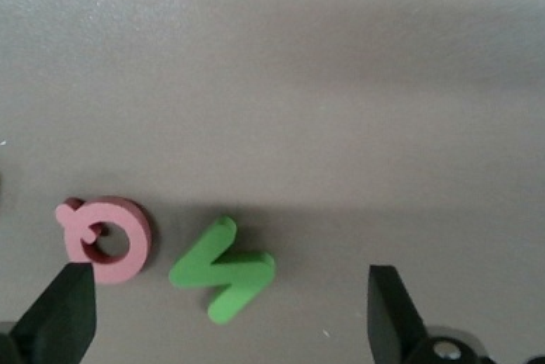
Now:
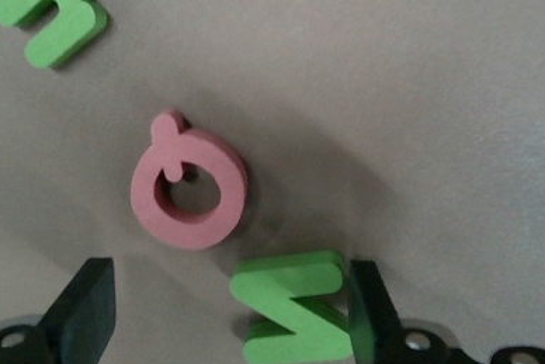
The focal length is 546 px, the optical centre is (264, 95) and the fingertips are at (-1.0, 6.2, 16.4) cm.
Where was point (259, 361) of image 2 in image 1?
[224, 318]
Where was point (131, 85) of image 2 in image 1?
[34, 201]
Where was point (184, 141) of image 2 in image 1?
[81, 212]
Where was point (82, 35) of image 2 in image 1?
out of view
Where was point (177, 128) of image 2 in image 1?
[72, 208]
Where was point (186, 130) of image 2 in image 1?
[80, 205]
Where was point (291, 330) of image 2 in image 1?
[227, 284]
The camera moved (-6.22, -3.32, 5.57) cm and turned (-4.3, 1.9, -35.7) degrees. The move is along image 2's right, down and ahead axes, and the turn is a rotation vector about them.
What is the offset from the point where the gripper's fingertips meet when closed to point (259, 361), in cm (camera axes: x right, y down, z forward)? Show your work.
In image 1: (224, 318)
Lens distortion: small
Corrected for the turn = (224, 318) rotated by (4.3, -1.9, 35.7) degrees = (100, 207)
Disparity in x = 100 - 259 = -159 px
Pixels from centre = 100 - 264 = -164 px
Depth = (focal length * move right - pixels from centre * move ahead) / disparity = (546 * (-6.22) - (-164) * 5.57) / (-159) = (-3396.12 - (-913.48)) / (-159) = -2482.64 / (-159) = 15.6 cm
Right of the camera = (x - centre x) * depth / focal length = (259 - 264) * 15.6 / 546 = -0.1 cm
Down from the camera = (y - centre y) * depth / focal length = (361 - 95) * 15.6 / 546 = 7.6 cm
From the fingertips = (right, down, depth) - fingertips = (-0.1, 7.6, 15.6) - (-1.0, 6.2, 16.4) = (0.9, 1.4, -0.8) cm
Between the fingers? maybe
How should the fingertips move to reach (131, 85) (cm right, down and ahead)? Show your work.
In image 1: (34, 201)
Lens distortion: small
Corrected for the turn = (34, 201) rotated by (4.3, -1.9, 35.7) degrees = (7, 2)
Disparity in x = 7 - 131 = -124 px
Pixels from centre = 7 - 264 = -257 px
Depth = (focal length * move right - pixels from centre * move ahead) / disparity = (546 * (-6.22) - (-257) * 5.57) / (-124) = (-3396.12 - (-1431.49)) / (-124) = -1964.63 / (-124) = 15.8 cm
Right of the camera = (x - centre x) * depth / focal length = (131 - 264) * 15.8 / 546 = -3.8 cm
Down from the camera = (y - centre y) * depth / focal length = (85 - 95) * 15.8 / 546 = -0.3 cm
From the fingertips = (right, down, depth) - fingertips = (-3.8, -0.3, 15.8) - (-1.0, 6.2, 16.4) = (-2.8, -6.5, -0.6) cm
Between the fingers? no
